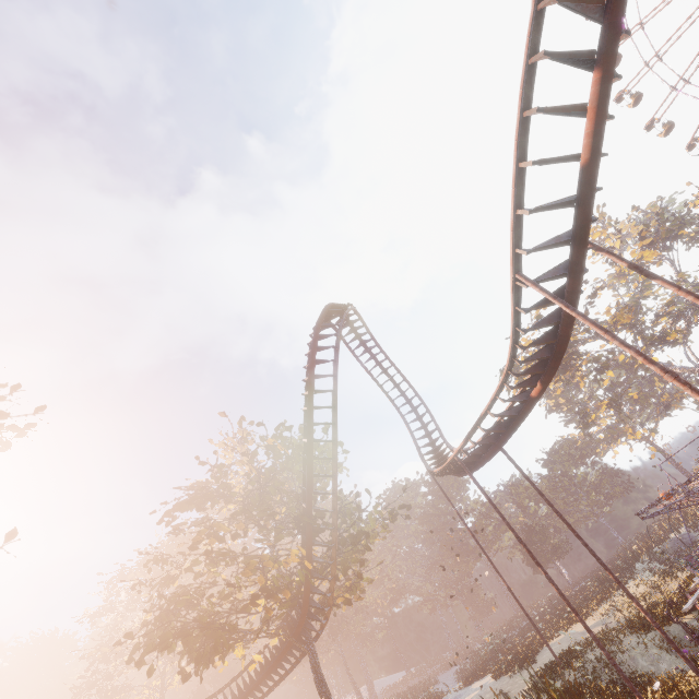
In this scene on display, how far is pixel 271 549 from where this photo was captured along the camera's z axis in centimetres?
2375

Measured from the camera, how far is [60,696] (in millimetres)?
61406

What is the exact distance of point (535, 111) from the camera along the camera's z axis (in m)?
7.17

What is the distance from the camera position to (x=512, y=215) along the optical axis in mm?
8305

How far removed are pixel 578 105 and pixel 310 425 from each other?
16.4 m

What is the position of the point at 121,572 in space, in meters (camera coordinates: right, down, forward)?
(-28.63, 28.08, 43.94)

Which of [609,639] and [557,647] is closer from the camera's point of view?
[609,639]

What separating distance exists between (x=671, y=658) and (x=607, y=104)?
65.0ft

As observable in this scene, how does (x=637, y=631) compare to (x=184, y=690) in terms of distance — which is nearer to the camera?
(x=637, y=631)

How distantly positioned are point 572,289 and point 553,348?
2870 mm

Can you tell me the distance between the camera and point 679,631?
1459cm

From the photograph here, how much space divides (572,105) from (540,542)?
192 ft

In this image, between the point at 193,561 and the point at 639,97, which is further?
the point at 639,97

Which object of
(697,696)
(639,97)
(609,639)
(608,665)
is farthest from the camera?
(639,97)

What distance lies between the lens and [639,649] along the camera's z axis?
15.0 metres

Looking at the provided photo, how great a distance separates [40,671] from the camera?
67125 millimetres

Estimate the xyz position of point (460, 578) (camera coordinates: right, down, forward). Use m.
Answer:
(24.92, 51.43, 78.56)

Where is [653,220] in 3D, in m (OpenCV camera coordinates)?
(41.04, -17.46, 47.16)

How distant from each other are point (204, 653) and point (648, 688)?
18.6 m

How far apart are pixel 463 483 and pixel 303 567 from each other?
57675 millimetres

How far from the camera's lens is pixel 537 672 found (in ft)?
60.4

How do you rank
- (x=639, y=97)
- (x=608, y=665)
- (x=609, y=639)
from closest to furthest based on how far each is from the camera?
(x=608, y=665) → (x=609, y=639) → (x=639, y=97)

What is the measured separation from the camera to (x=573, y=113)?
23.8 feet
